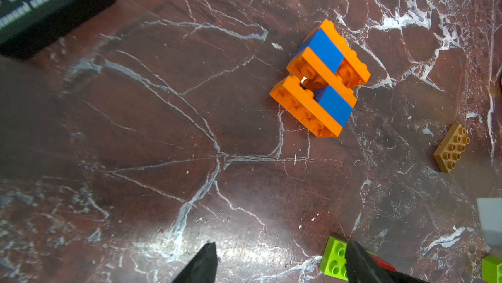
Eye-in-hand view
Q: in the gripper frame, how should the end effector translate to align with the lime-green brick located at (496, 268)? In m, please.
Right: 0.338 metres; down: 0.217 metres.
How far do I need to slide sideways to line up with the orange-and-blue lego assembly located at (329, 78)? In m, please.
Right: 0.041 metres.
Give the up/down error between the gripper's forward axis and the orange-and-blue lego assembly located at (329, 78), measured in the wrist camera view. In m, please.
Up: 0.056 metres.
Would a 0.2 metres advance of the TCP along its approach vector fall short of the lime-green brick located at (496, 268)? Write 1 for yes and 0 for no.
0
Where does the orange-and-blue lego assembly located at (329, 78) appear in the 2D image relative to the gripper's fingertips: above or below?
Above.
